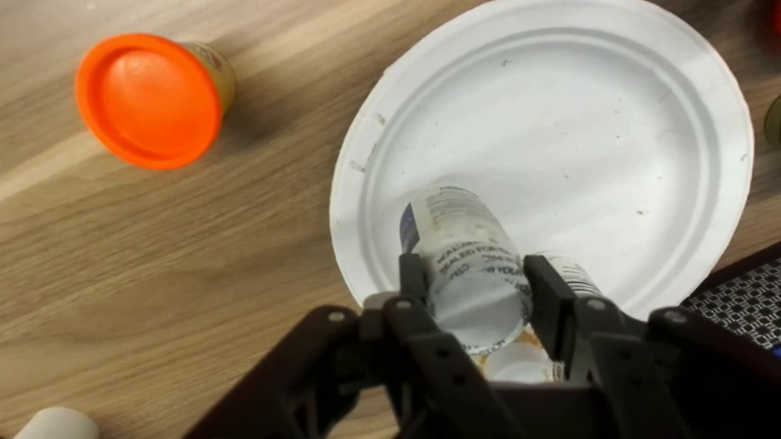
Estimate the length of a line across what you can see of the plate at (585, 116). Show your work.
True span ≈ 20.4 cm
Opposite edges: (343, 143), (753, 165)
Apparent span = √((753 - 343)² + (165 - 143)²) = 411 px
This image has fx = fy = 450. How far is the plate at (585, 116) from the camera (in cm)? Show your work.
Depth = focal length · true span / apparent span = 450 · 20.4 / 411 = 22.3 cm
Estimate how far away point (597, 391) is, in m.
0.092
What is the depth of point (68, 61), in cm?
21.1
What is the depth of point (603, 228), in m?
0.263
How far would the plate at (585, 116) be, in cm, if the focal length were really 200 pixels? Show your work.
Depth = focal length · true span / apparent span = 200 · 20.4 / 411 = 9.9 cm
